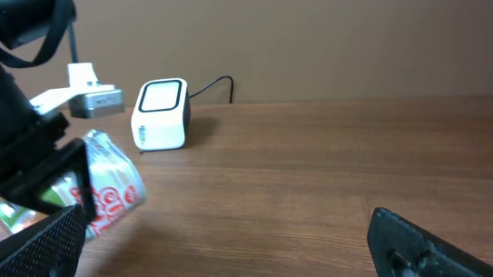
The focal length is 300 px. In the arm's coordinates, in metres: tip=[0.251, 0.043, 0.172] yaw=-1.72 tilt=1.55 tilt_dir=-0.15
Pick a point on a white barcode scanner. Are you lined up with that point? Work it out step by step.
White barcode scanner: pixel (162, 113)
Going straight down, the gripper lands: below the picture
Offset right in the picture: about -0.124 m
Offset up in the picture: about 0.370 m
Picture right, in the arm's axes = (cos(yaw), sin(yaw)) = (cos(-1.72), sin(-1.72)) = (-0.149, -0.989)
Picture up, in the arm's axes = (-sin(yaw), cos(yaw)) = (0.989, -0.149)
Move = offset right * picture right + offset up * picture up = -0.124 * (-0.149, -0.989) + 0.370 * (0.989, -0.149) = (0.384, 0.068) m
Goal = tip + move = (0.251, 0.043) + (0.384, 0.068) = (0.635, 0.111) m
Distance to move = sqrt(0.384^2 + 0.068^2) = 0.390 m
Lined up (within 0.02 m)? 0.390 >= 0.02, so no
